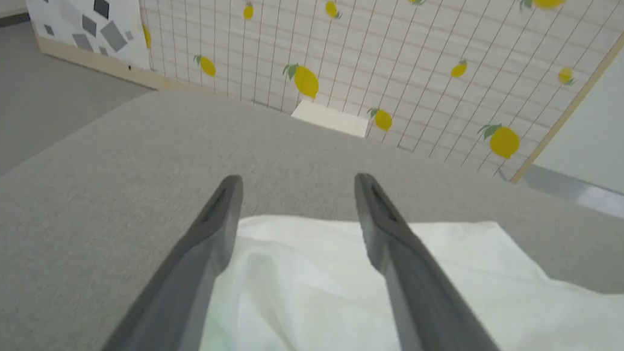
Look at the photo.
The range from the camera to the lemon-patterned wall panel near <385, 35> is 0.769 m.
From the viewpoint of this photo, point <475, 191> is 0.369 m away.
Looking at point <557, 117> and point <603, 171>, the one further back is point <603, 171>.
The offset in depth of point <28, 5> relative to point <292, 28> is 0.130 m.
